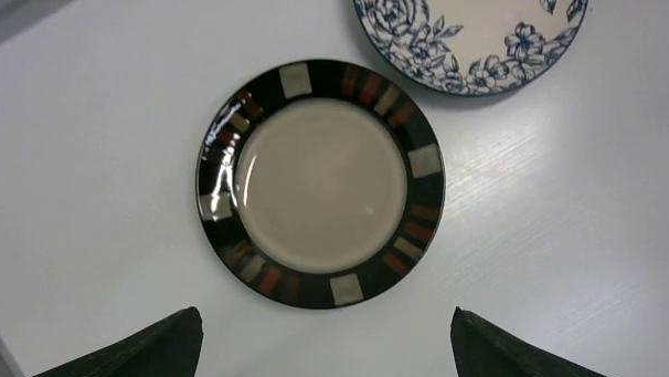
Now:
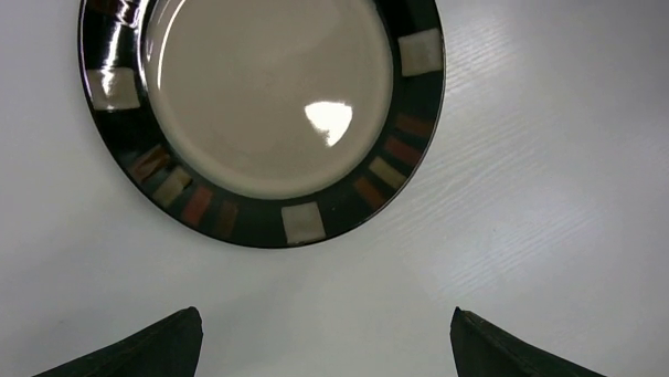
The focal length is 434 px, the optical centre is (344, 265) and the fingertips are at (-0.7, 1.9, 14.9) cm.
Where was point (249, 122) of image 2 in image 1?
[305, 219]
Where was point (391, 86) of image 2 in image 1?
[406, 186]
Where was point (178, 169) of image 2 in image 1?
[257, 256]
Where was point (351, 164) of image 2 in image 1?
[380, 244]
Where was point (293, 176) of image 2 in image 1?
[337, 255]
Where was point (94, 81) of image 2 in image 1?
[204, 202]
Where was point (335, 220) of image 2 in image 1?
[370, 286]
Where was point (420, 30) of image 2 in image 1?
[421, 146]
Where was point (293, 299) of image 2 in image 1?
[342, 350]
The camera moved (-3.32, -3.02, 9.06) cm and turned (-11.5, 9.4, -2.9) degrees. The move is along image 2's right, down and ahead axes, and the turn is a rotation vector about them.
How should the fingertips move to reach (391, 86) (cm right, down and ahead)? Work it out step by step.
Same point in image 1: (406, 186)
Lens distortion: small
Without the rotation = (406, 186) rotated by (11.5, -9.4, 2.9) degrees = (342, 94)
Disparity in x = 342 - 391 = -49 px
Pixels from centre = 342 - 344 = -2 px
Depth = (focal length × move right - pixels from centre × move ahead) / disparity = (434 × (-3.32) - (-2) × 9.06) / (-49) = (-1440.88 - (-18.12)) / (-49) = -1422.76 / (-49) = 29.0 cm
Right of the camera = (x - centre x) × depth / focal length = (391 - 344) × 29.0 / 434 = 3.1 cm
Down from the camera = (y - centre y) × depth / focal length = (86 - 265) × 29.0 / 434 = -12.0 cm
Offset = (right, down, depth) - fingertips = (3.1, -12.0, 29.0) - (-0.7, 1.9, 14.9) = (3.8, -13.9, 14.1) cm
Would the fingertips close on that exact spot? no
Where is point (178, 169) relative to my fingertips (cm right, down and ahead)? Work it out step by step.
Same point in image 1: (257, 256)
Lens distortion: small, but there's too little parallax to triangulate reliably
Estimated depth ≈ 27.8 cm
Right of the camera = (x - centre x) × depth / focal length = (178 - 344) × 27.8 / 434 = -10.6 cm
Down from the camera = (y - centre y) × depth / focal length = (169 - 265) × 27.8 / 434 = -6.1 cm
Offset = (right, down, depth) - fingertips = (-10.6, -6.1, 27.8) - (-0.7, 1.9, 14.9) = (-9.9, -8.0, 12.9) cm
Would the fingertips close on that exact spot? no
